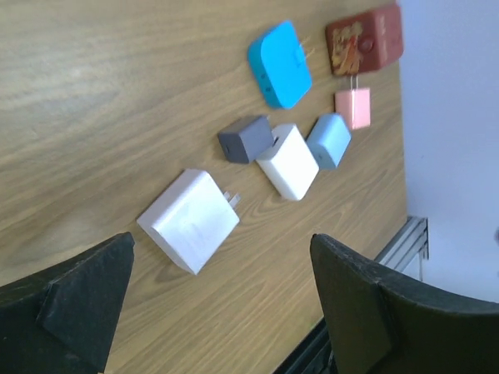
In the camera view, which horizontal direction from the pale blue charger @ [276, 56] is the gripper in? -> left
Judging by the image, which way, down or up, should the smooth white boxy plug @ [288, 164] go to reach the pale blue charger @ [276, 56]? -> up
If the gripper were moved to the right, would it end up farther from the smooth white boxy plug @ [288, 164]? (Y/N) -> N
